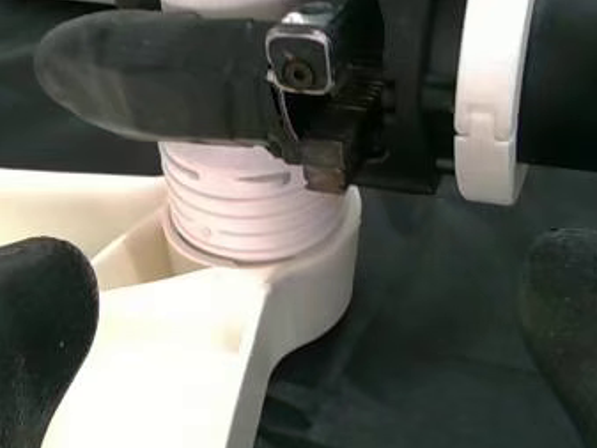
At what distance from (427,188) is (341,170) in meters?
0.020

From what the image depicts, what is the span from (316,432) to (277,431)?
1.0 cm

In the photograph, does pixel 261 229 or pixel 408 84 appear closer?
pixel 408 84

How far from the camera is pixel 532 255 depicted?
3.92 inches

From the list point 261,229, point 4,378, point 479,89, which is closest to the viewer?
point 4,378

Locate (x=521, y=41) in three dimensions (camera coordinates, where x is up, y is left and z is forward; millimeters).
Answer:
(29, -35, 116)

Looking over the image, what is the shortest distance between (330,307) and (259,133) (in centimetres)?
8.3

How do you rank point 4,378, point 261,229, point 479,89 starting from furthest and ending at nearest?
1. point 261,229
2. point 479,89
3. point 4,378

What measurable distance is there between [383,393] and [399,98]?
0.316ft

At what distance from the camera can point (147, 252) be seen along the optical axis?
0.641 feet

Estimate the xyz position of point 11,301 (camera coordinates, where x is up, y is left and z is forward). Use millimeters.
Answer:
(-9, 32, 77)

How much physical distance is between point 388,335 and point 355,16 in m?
0.114

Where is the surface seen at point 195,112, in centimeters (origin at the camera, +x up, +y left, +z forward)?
(2.1, 2.0, 13.6)

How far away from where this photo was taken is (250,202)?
0.171 metres

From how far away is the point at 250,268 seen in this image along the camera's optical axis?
0.184m

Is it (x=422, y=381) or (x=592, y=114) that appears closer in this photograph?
(x=592, y=114)

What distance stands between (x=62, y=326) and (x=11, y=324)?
14mm

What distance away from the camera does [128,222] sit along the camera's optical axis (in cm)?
20.1

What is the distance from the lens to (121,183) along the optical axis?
0.655 ft

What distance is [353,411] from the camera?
0.191 meters

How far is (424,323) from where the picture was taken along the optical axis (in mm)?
216

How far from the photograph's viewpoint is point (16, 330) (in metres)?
0.075

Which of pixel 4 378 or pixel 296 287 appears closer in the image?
pixel 4 378
